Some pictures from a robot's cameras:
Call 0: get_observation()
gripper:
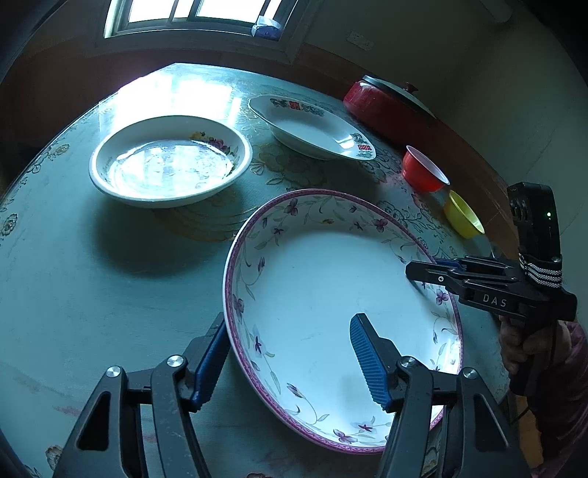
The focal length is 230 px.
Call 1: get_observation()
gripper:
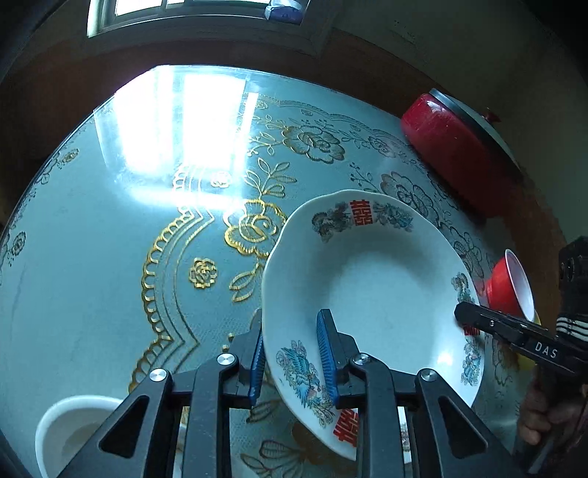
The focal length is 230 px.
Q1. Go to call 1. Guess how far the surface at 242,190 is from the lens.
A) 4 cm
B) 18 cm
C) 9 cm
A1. B) 18 cm

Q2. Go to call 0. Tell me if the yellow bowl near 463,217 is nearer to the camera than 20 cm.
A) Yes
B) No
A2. B) No

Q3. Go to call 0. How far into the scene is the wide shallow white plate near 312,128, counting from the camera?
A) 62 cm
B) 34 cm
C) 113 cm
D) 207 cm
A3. B) 34 cm

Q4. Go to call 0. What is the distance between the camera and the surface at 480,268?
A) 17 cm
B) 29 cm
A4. A) 17 cm

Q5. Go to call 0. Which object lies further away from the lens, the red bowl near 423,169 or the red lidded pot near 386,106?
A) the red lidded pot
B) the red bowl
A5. A) the red lidded pot

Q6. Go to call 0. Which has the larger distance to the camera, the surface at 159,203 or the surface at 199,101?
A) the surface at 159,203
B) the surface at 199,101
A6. B) the surface at 199,101

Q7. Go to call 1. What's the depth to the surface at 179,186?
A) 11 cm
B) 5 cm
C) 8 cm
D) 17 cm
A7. D) 17 cm

